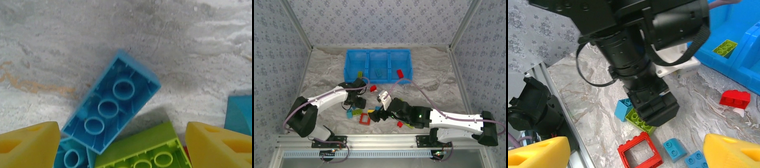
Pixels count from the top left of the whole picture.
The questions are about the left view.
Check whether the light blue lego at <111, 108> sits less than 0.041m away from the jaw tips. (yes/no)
yes
